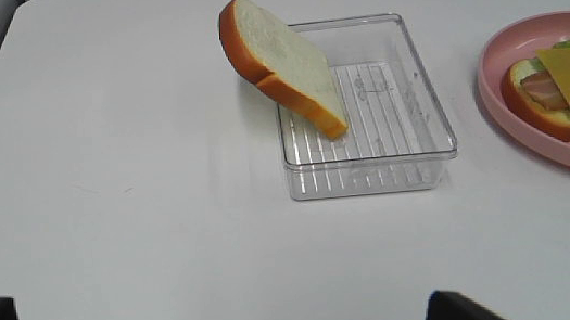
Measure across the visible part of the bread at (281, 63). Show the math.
Physical span ≈ 13.7 cm
Endpoints: (219, 18), (343, 108)
Apparent span = √((343 - 219)² + (108 - 18)²) = 153 px
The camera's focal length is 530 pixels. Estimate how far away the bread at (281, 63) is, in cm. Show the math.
Distance from the camera = focal length · physical span / apparent span = 530 · 13.7 / 153 = 47.5 cm
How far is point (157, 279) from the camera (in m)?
0.410
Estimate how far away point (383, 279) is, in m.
0.394
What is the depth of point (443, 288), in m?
0.385
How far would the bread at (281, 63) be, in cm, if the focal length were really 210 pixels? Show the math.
Distance from the camera = focal length · physical span / apparent span = 210 · 13.7 / 153 = 18.8 cm
